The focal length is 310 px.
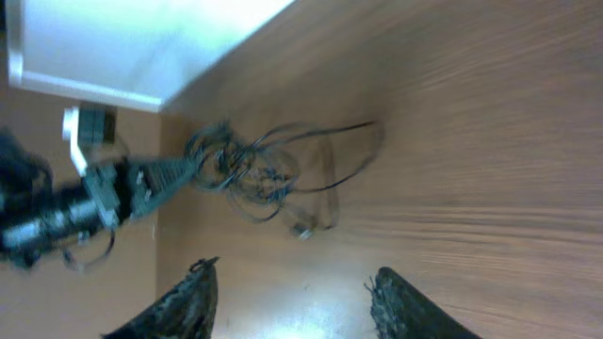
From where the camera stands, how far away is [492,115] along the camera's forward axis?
30.4 centimetres

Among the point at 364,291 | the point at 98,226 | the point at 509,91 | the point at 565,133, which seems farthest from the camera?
the point at 364,291

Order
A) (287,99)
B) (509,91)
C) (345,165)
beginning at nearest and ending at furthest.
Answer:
(509,91)
(345,165)
(287,99)

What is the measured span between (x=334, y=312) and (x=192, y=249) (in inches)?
18.95

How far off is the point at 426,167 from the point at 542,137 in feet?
0.36

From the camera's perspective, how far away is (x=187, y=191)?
2.767ft

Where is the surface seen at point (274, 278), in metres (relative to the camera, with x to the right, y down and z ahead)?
(-0.042, 0.193, 0.538)

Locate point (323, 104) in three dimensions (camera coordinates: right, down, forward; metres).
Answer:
(0.039, -0.101, 0.479)

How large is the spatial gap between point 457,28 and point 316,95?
0.719 ft

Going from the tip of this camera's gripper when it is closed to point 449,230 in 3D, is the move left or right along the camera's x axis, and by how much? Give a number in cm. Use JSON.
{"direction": "right", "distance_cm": 16.3}

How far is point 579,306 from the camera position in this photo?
249 millimetres

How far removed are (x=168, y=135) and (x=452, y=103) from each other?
87.3cm

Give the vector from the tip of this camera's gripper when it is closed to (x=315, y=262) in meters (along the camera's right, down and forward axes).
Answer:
(0.025, 0.109, 0.373)

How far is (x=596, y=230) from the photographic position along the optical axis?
9.62 inches

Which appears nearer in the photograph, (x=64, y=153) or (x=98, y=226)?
(x=98, y=226)

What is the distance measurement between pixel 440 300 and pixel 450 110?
0.682 feet

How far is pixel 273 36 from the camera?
0.59m

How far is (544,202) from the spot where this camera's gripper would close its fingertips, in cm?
28.0

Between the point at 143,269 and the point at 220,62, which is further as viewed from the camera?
the point at 143,269

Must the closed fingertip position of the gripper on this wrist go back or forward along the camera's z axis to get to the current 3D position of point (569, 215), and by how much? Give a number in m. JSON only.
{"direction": "forward", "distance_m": 0.161}

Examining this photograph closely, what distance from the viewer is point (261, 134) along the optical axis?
595 mm

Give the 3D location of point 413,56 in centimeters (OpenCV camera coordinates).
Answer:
(14.0, -13.6, 37.2)

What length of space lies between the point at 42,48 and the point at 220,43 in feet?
1.32

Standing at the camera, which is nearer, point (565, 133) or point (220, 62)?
point (565, 133)

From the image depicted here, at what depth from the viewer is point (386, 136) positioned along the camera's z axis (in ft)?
1.29

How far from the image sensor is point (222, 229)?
0.68 m

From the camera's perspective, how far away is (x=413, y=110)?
14.49 inches
